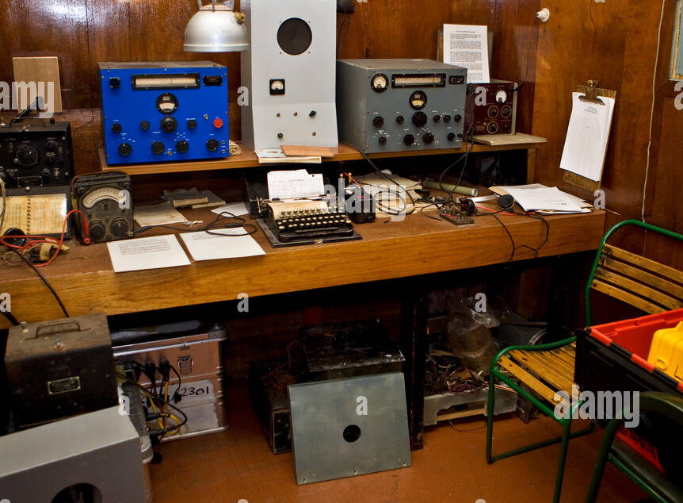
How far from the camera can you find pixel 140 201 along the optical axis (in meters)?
2.99

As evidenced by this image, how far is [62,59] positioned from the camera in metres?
2.79

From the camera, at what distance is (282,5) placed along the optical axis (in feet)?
8.73

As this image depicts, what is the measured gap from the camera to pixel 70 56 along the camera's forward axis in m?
2.79

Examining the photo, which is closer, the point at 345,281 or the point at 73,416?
the point at 73,416

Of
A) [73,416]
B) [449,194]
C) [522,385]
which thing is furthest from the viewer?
[449,194]

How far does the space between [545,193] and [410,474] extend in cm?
128

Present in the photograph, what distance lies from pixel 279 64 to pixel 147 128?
552 mm

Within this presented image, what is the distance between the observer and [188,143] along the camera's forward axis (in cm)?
263

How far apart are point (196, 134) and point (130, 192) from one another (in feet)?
1.13

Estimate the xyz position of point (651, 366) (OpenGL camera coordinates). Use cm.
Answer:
(84, -31, -191)

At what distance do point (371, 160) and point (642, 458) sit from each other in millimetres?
1774

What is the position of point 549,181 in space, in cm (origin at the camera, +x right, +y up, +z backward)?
(93, 32, -317)

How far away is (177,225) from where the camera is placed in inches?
105

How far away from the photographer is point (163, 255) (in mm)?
2355

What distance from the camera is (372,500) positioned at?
2514mm

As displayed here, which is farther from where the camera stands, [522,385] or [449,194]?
[449,194]

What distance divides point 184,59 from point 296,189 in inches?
30.4

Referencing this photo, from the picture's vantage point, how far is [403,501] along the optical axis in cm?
251

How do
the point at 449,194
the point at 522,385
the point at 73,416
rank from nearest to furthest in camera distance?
the point at 73,416 < the point at 522,385 < the point at 449,194

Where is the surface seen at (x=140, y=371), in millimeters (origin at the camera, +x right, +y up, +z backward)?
(-757, -452, -2723)

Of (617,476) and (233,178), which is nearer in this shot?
(617,476)

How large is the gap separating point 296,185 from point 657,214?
136cm
